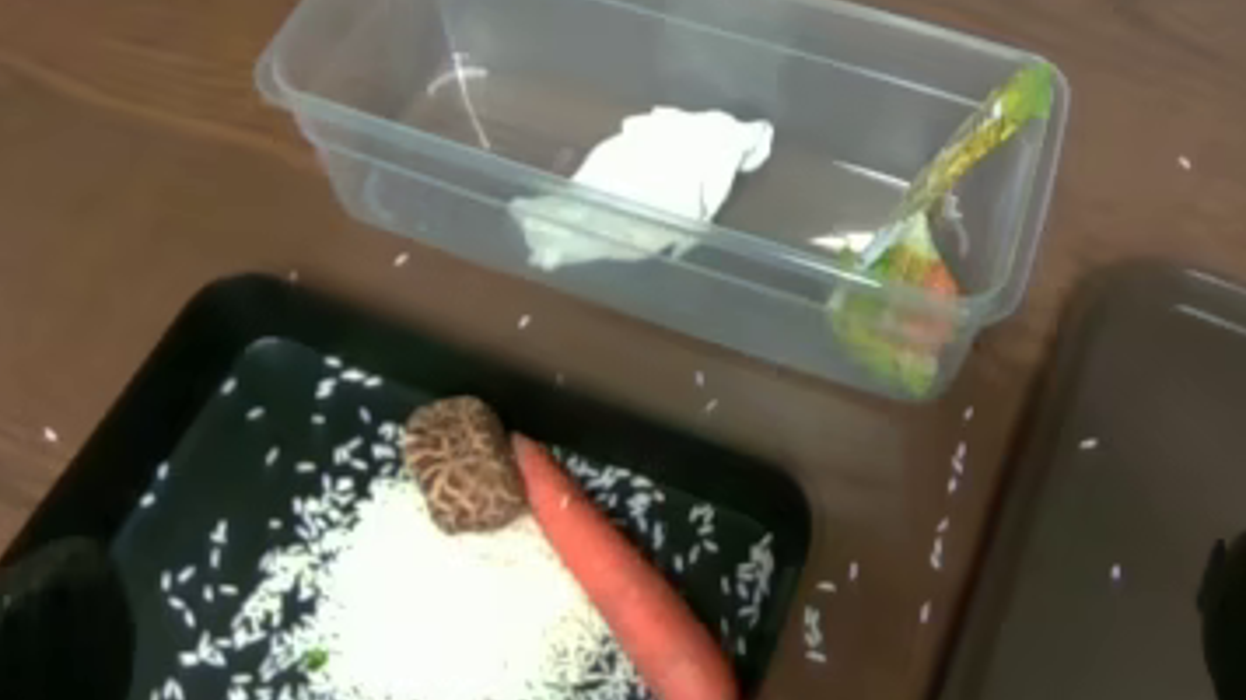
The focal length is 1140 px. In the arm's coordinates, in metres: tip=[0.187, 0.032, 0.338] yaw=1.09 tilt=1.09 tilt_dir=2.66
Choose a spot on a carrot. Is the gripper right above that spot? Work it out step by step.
Carrot: at (670, 645)
Spot straight below the gripper: below the picture
Error right in the picture ≈ 0.004 m
Error up in the picture ≈ 0.078 m
Picture right, in the arm's axes = (cos(yaw), sin(yaw)) = (cos(1.09), sin(1.09)) = (0.462, 0.887)
Picture up, in the arm's axes = (-sin(yaw), cos(yaw)) = (-0.887, 0.462)
Move = error right × picture right + error up × picture up = 0.004 × (0.462, 0.887) + 0.078 × (-0.887, 0.462) = (-0.067, 0.040) m
Goal = tip + move = (0.187, 0.032) + (-0.067, 0.040) = (0.120, 0.072) m
Length of the move = √((-0.067)² + 0.040²) = 0.078 m
Lined up (within 0.02 m)? 0.078 ≥ 0.02, so no
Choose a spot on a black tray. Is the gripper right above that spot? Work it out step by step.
Black tray: at (169, 474)
Spot straight below the gripper: below the picture
Error right in the picture ≈ -0.198 m
Error up in the picture ≈ 0.148 m
Picture right, in the arm's axes = (cos(yaw), sin(yaw)) = (cos(1.09), sin(1.09)) = (0.462, 0.887)
Picture up, in the arm's axes = (-sin(yaw), cos(yaw)) = (-0.887, 0.462)
Move = error right × picture right + error up × picture up = -0.198 × (0.462, 0.887) + 0.148 × (-0.887, 0.462) = (-0.223, -0.107) m
Goal = tip + move = (0.187, 0.032) + (-0.223, -0.107) = (-0.036, -0.075) m
Length of the move = √((-0.223)² + (-0.107)²) = 0.247 m
Lined up (within 0.02 m)? 0.247 ≥ 0.02, so no
